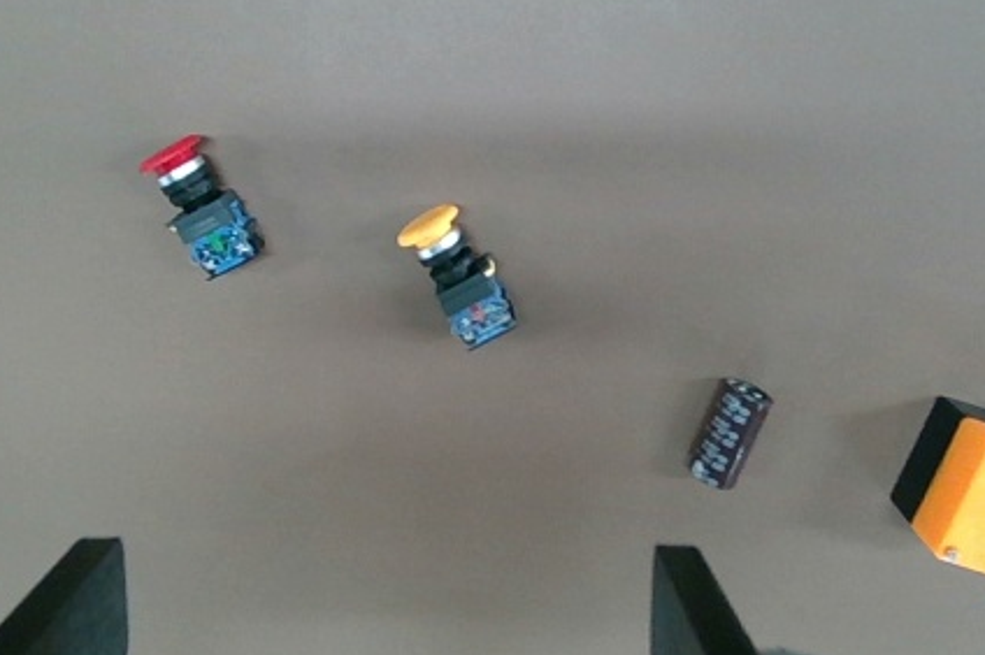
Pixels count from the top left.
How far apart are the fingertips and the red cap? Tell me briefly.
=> Distance from the fingertips to the red cap: 38.8 cm.
